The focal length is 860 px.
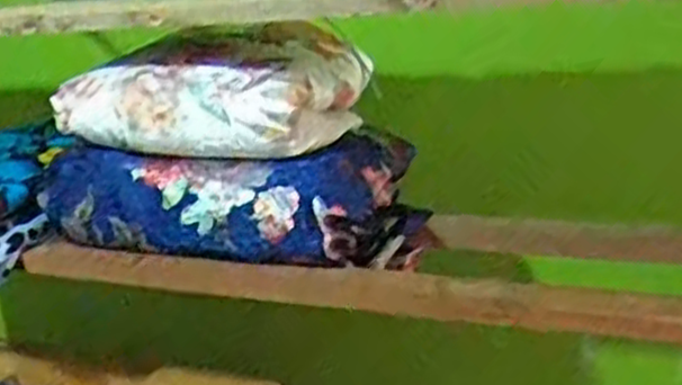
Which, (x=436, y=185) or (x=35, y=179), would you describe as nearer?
(x=35, y=179)

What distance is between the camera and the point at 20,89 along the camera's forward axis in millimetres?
1511

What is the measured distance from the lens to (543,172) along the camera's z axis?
37.01 inches

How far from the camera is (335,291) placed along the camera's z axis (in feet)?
2.209

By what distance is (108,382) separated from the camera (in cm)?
92.7

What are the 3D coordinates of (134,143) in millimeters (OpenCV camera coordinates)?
(-178, -42, 735)

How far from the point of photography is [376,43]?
123.2cm

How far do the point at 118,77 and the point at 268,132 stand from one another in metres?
0.148

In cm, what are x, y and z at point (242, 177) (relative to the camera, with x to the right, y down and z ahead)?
(-8.1, -1.3, 70.8)

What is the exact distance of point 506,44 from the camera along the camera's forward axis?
3.212 feet

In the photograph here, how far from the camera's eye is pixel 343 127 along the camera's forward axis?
0.780 metres

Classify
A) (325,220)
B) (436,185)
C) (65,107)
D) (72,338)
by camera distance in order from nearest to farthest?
(325,220) < (65,107) < (72,338) < (436,185)

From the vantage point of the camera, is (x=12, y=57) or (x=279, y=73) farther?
(x=12, y=57)

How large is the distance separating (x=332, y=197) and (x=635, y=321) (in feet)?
0.778

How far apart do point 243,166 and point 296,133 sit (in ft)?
0.173

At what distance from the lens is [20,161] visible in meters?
0.852

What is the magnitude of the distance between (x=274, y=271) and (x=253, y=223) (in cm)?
4.3

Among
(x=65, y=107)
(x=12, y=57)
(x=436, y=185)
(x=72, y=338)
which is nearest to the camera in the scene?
(x=65, y=107)

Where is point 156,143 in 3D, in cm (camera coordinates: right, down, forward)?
(-15.7, -4.2, 72.7)

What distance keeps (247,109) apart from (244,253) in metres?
0.118

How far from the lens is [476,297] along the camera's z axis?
63.0cm

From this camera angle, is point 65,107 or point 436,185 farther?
point 436,185

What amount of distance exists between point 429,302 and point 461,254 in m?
0.171
